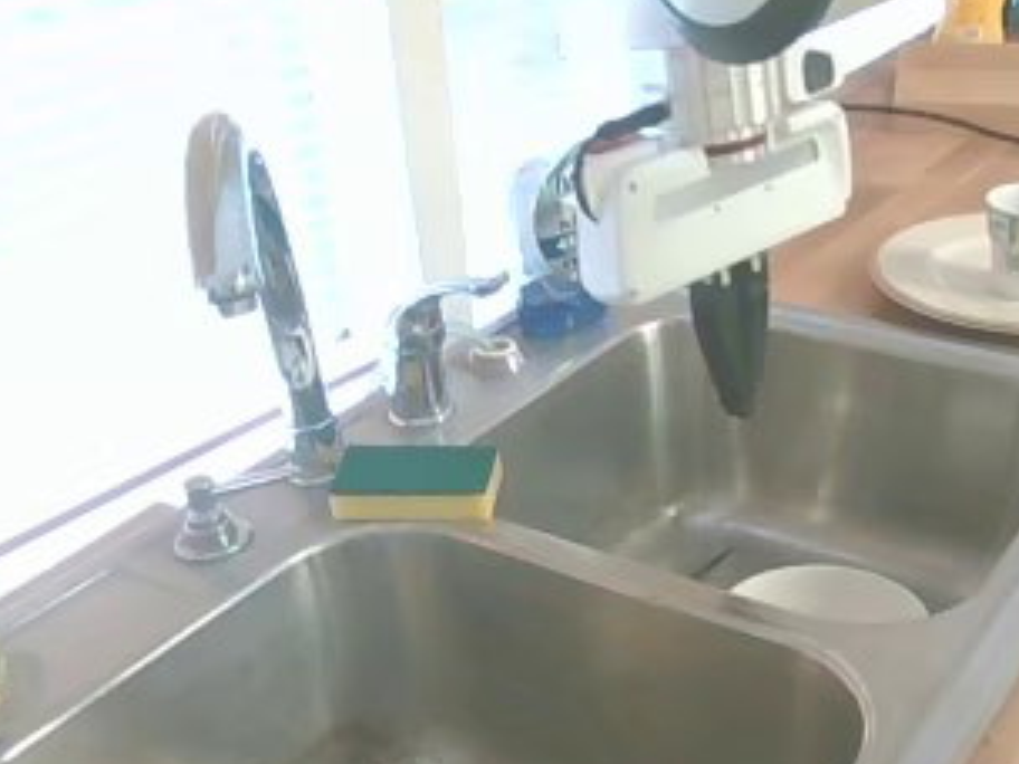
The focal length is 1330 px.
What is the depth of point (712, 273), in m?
0.76
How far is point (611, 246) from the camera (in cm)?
70.2
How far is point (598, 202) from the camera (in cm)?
69.9
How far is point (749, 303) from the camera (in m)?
0.79
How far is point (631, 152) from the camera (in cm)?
70.2
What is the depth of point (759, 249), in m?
0.79
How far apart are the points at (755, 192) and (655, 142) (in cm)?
7.4
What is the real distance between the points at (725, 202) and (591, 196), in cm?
8.9
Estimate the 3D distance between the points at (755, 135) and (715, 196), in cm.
3.9
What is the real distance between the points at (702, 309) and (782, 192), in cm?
8.2
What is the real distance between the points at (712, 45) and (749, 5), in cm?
3.6
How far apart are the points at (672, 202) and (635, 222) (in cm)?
3.2
